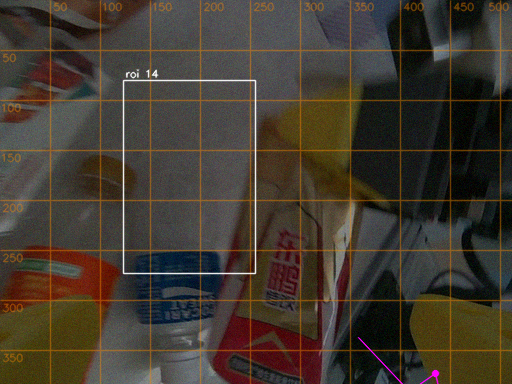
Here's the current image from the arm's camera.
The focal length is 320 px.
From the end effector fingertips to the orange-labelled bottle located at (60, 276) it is 12.6 centimetres.
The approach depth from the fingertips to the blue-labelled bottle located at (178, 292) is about 9.2 centimetres.
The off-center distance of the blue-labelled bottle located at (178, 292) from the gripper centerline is 5.0 centimetres left.
